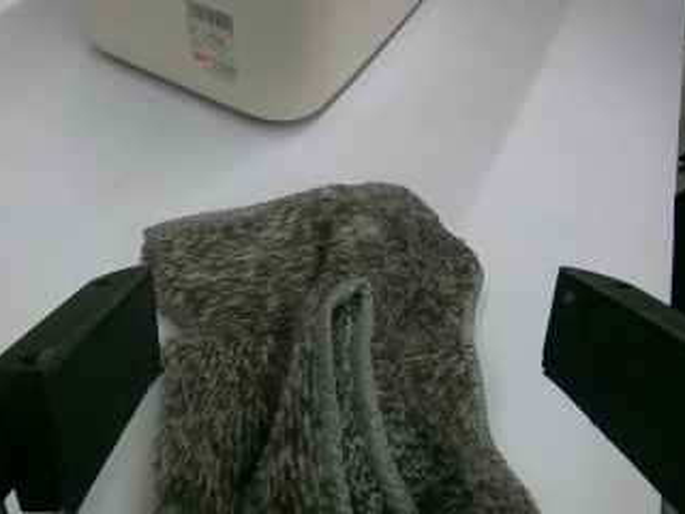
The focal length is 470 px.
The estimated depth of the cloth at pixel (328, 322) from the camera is 0.114 m.
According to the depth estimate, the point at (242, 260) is 0.171 m from the camera.
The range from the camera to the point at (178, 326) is 0.175 m.
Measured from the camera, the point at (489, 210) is 0.237 m away.
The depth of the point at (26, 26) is 0.284 m.
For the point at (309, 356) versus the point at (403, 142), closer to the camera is the point at (309, 356).
